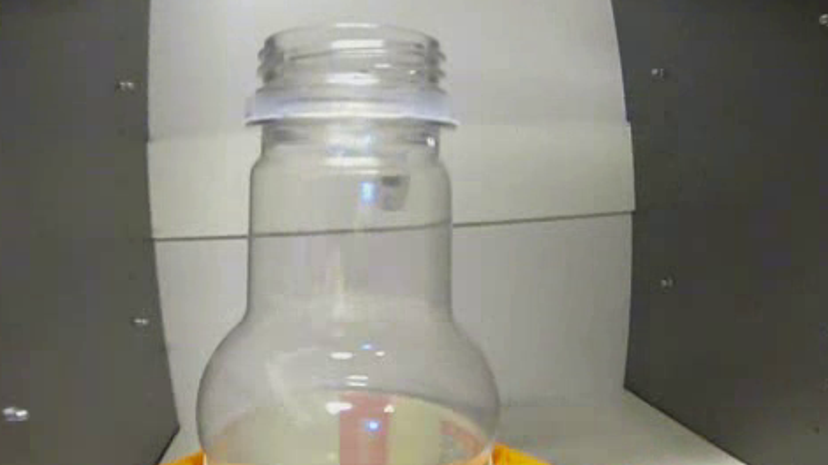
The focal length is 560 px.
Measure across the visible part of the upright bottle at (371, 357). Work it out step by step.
Physical span ≈ 5.3 cm
Opposite edges: (210, 357), (485, 357)
Span in the image = 485 - 210 = 275 px
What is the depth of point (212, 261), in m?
0.347
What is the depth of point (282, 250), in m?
0.100
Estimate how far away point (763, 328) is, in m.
0.222
